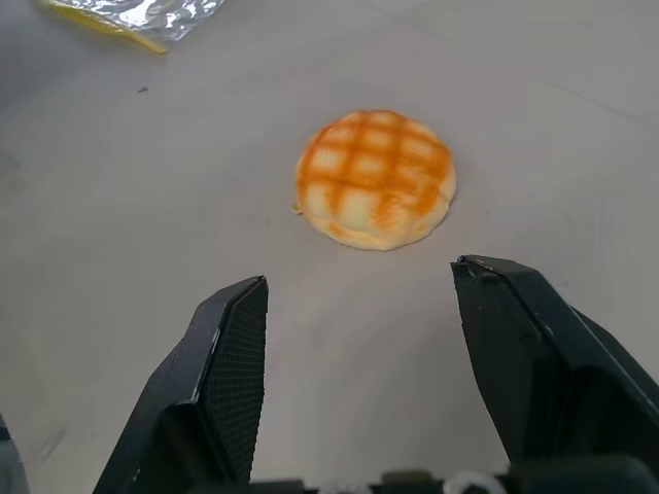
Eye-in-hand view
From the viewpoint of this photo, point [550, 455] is 6.5 cm away.
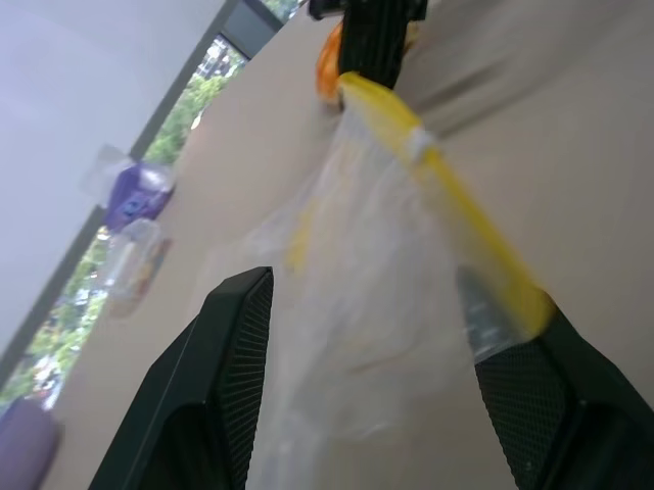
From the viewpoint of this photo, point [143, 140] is 78.9 cm away.
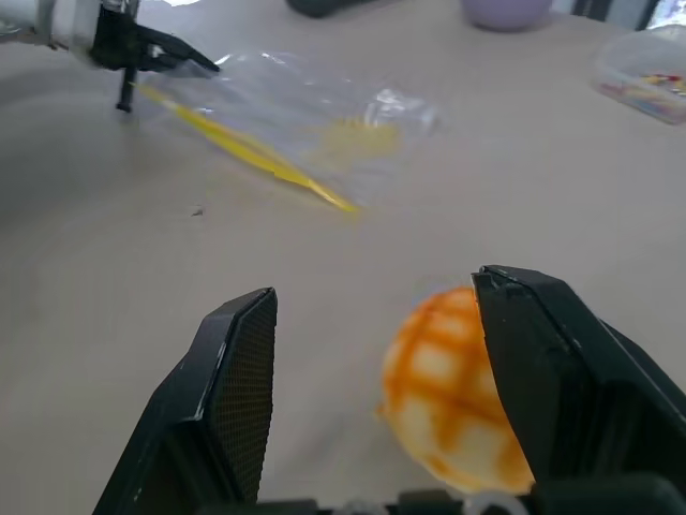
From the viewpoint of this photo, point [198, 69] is 42.6 cm away.
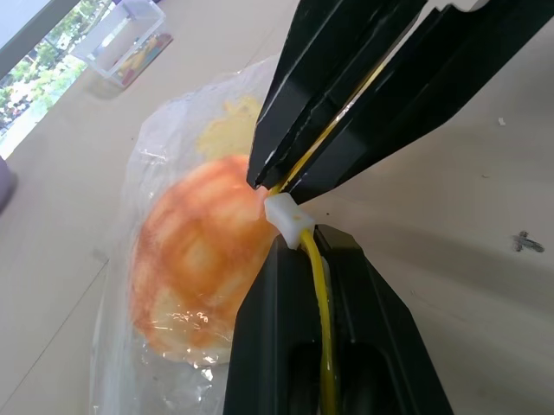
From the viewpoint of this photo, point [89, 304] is 18.8 cm away.
